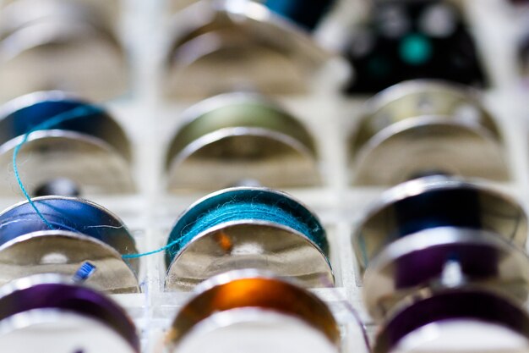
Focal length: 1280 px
Input: What's the end-to-end length of the bobbin at (437, 213)? In centimeters, please.
Output: roughly 2.0 cm
Input: Depth reading at the blue thread bobbin at (247, 238)? In centimeters, please.
Output: roughly 15.8 cm
Input: Compute the real length of the blue thread bobbin at (247, 238). In centimeters, please.
Output: roughly 2.0 cm
